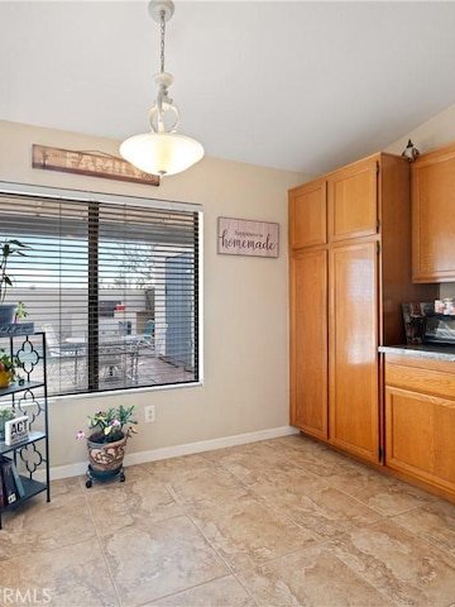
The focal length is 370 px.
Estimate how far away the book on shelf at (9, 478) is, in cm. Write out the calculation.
Opposite edges: (6, 457), (12, 504)
Actual size: about 27.3 cm
Apparent size = sqrt((12 - 6)^2 + (504 - 457)^2) = 47 px
Distance = focal length * actual size / apparent size = 370 * 27.3 / 47 = 214.9 cm
